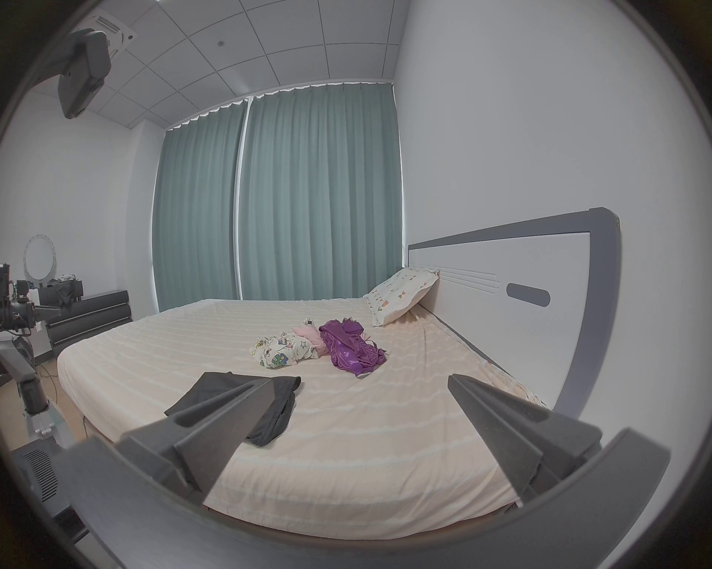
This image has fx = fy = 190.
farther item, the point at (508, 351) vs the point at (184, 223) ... The point at (184, 223)
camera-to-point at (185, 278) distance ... 1.94 meters
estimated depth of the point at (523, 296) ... 0.40 meters
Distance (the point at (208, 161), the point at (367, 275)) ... 2.39 meters
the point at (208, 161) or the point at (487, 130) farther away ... The point at (208, 161)
